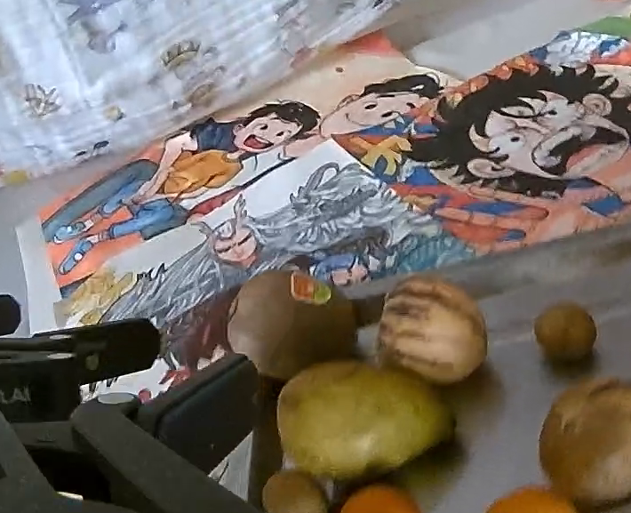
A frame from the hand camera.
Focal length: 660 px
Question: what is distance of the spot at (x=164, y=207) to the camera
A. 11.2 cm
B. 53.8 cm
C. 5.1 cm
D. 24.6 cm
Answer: B.

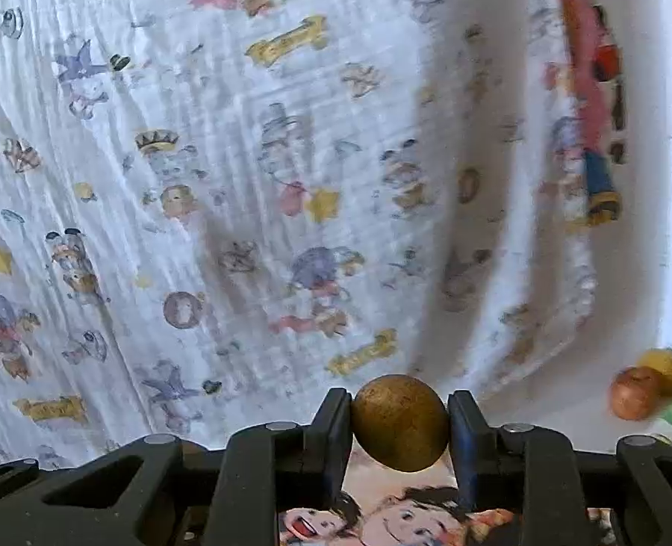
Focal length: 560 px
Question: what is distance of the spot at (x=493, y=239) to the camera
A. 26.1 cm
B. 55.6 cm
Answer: B.

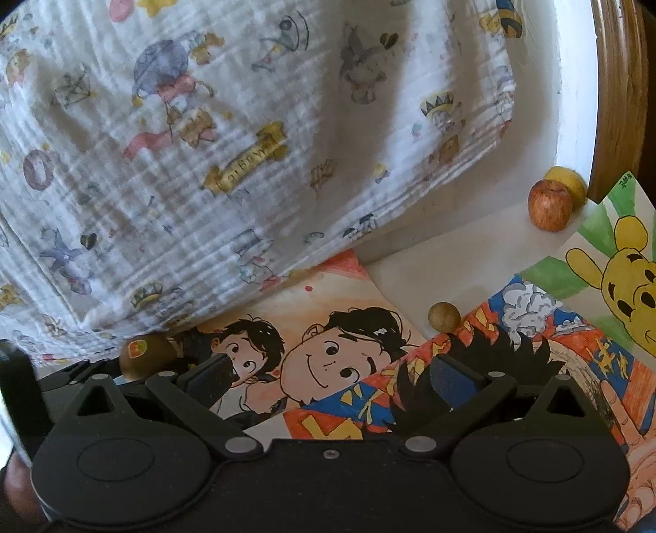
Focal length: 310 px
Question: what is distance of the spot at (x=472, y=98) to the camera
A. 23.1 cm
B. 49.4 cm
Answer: A.

